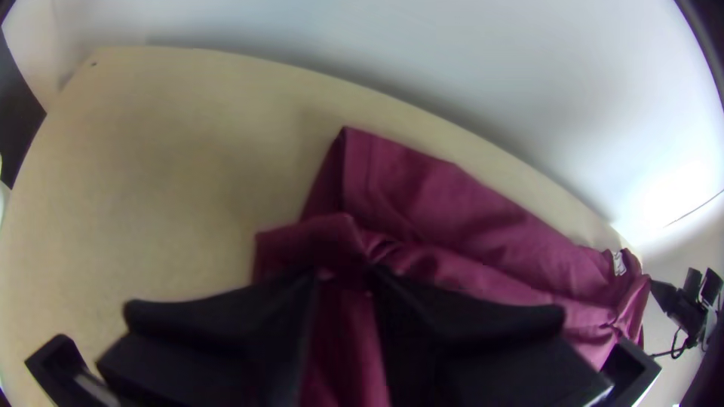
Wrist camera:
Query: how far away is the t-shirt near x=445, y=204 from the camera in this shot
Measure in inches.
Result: 6.4 in
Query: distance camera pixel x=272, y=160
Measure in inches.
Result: 5.9 in
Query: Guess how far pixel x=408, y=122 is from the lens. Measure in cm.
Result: 19.0 cm
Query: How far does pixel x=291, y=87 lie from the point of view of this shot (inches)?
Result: 6.8 in
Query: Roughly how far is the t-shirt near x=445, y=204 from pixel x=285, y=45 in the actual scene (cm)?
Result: 26.1 cm
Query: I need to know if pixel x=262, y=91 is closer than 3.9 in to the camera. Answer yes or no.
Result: no
